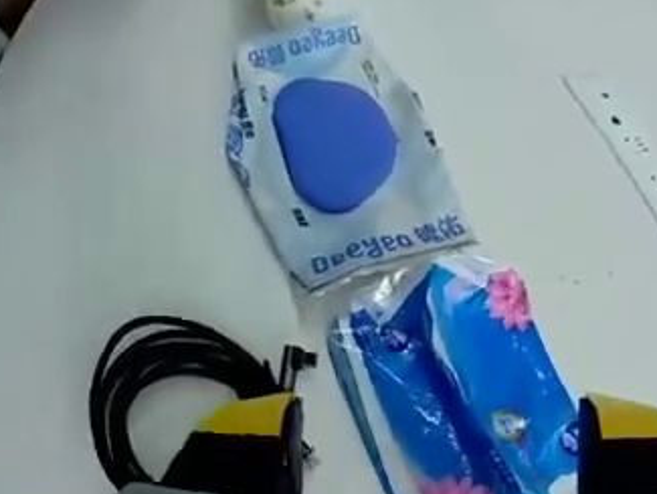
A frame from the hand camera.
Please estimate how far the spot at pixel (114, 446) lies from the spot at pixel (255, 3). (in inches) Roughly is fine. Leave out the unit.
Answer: 15
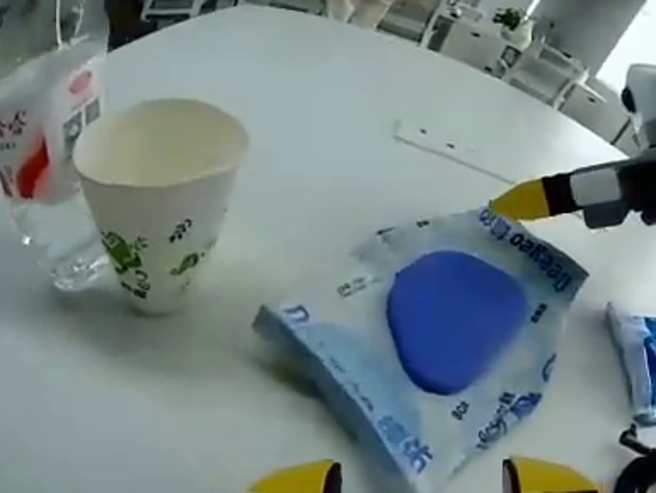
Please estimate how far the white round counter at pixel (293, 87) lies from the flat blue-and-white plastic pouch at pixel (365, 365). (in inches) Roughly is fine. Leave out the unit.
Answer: 13
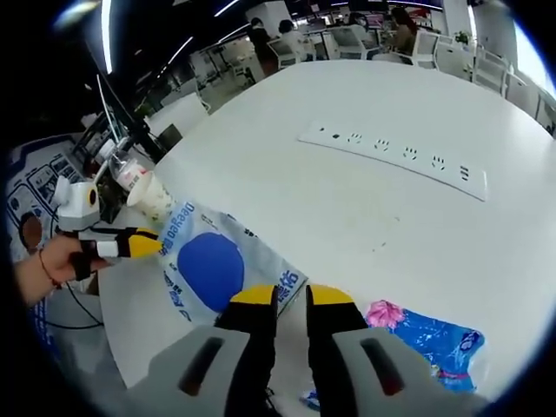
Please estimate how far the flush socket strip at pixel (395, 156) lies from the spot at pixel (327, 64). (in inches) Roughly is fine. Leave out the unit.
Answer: 25
